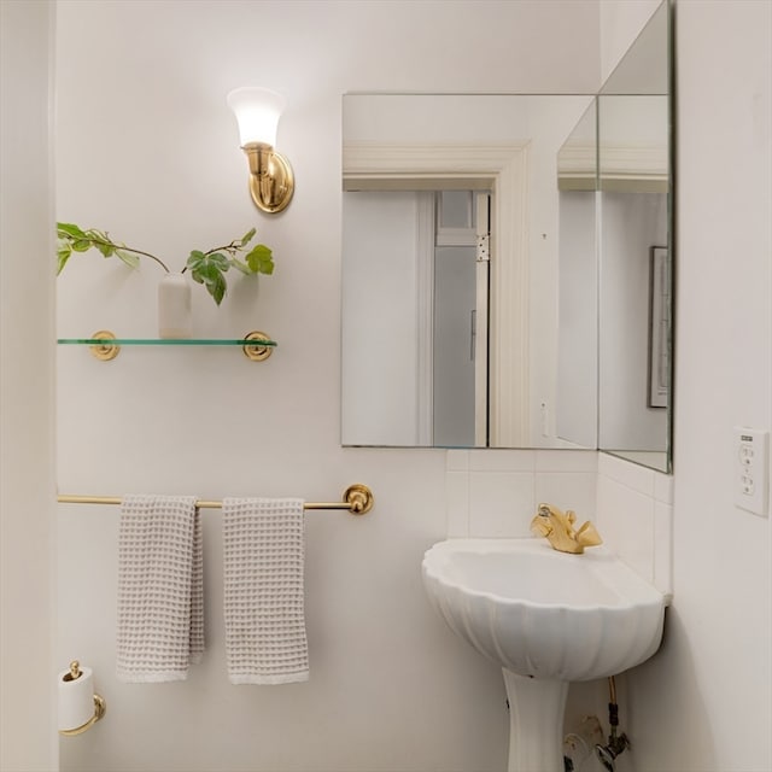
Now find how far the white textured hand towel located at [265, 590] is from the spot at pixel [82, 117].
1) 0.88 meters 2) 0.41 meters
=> 1)
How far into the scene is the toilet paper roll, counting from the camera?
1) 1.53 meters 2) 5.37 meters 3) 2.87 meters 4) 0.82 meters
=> 1)
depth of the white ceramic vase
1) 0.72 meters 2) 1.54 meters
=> 2)
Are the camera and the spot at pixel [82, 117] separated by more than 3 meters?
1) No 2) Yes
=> 1)
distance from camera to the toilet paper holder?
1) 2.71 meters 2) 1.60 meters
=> 2)
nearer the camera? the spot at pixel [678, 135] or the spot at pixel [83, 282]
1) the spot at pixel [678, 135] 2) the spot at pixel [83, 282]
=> 1)
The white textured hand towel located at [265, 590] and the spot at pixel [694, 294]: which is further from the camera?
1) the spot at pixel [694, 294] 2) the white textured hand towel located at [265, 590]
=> 2)
